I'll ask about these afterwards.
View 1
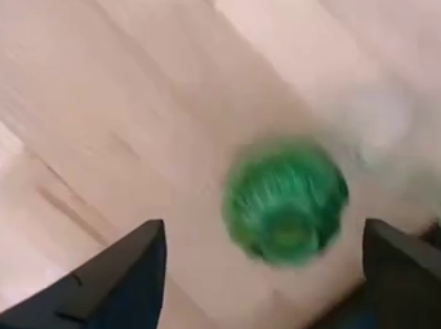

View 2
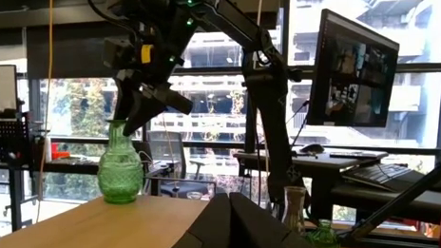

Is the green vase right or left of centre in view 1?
Right.
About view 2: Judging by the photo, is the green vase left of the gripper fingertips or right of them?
Left.
